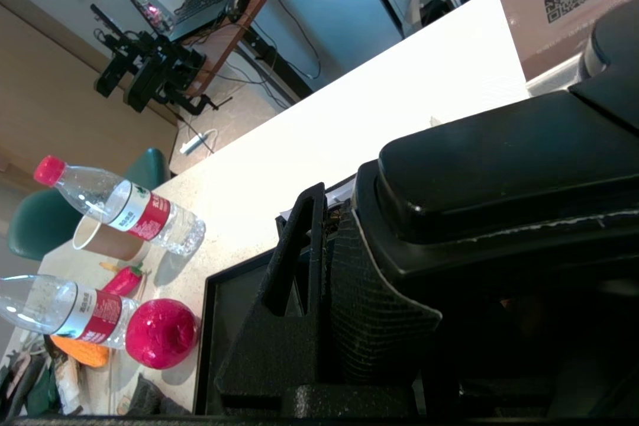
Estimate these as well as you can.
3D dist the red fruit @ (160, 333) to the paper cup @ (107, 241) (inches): 9.5
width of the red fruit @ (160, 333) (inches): 3.1
